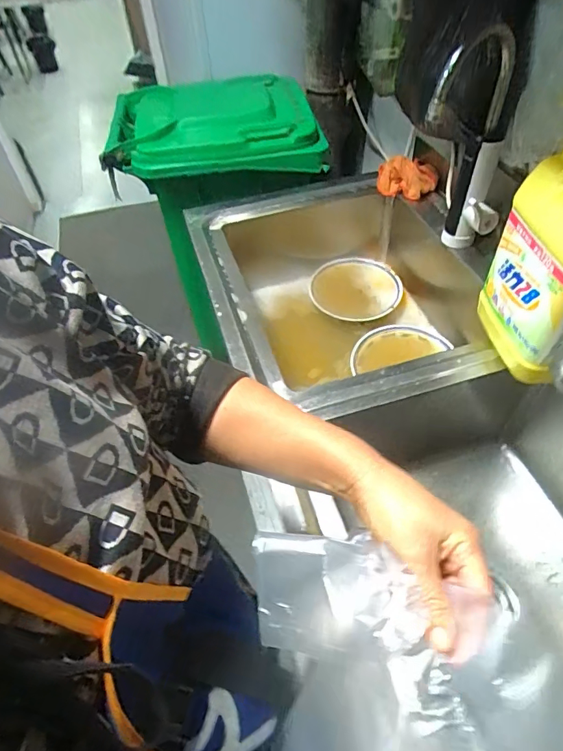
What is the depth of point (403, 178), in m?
0.982
